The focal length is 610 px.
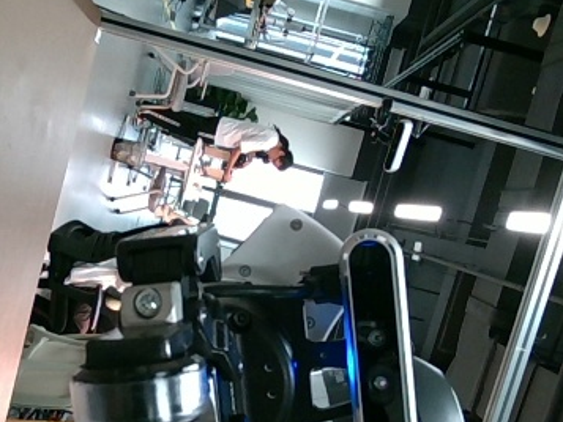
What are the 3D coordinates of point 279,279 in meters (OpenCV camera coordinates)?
(-0.002, 0.037, 0.326)

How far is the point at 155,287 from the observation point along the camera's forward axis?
199mm

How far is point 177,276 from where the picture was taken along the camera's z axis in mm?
203

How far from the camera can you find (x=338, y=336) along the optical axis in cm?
29.4

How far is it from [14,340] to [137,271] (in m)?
1.376

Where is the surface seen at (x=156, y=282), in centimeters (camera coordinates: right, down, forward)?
(-4.2, 2.4, 20.0)

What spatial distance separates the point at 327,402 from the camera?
0.299 meters

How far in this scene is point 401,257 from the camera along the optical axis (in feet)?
0.918

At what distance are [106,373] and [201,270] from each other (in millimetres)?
62

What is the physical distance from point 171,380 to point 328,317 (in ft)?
0.449

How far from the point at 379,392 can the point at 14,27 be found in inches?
36.68

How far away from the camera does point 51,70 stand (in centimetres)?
121.0

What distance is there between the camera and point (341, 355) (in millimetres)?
294

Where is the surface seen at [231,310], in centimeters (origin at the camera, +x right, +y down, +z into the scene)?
(-2.4, 4.7, 28.5)

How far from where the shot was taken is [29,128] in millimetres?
1157

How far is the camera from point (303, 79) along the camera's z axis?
1.351 meters
